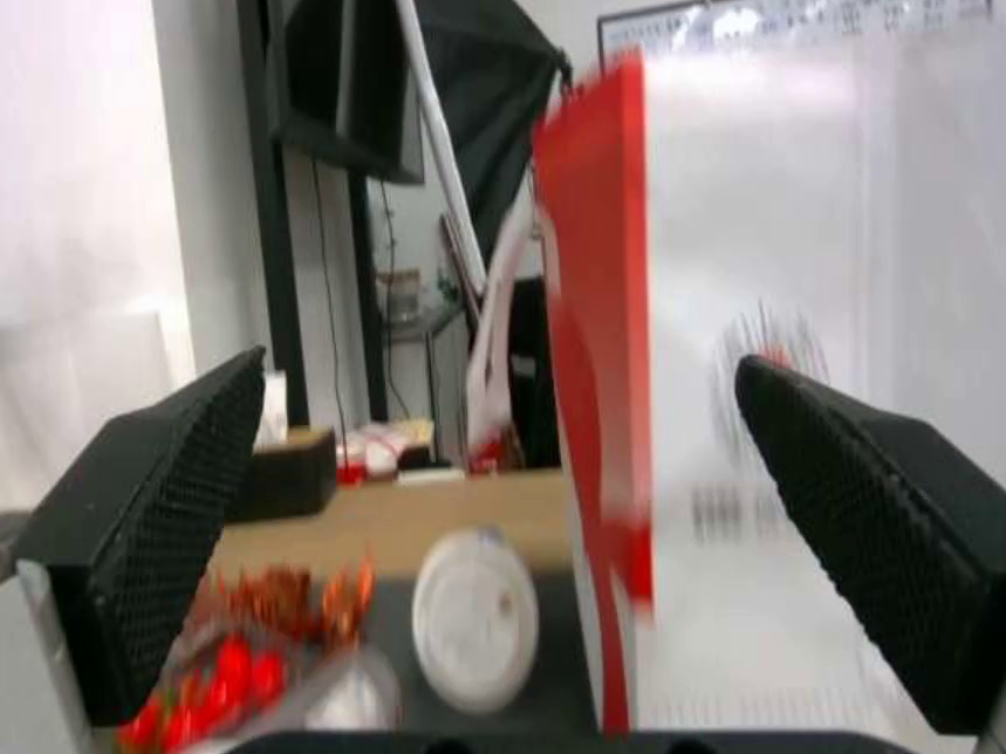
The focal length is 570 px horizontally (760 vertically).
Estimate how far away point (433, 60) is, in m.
1.287
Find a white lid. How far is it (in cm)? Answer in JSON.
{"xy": [473, 596], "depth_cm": 39.8}
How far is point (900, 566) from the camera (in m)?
0.079
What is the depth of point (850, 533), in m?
0.089
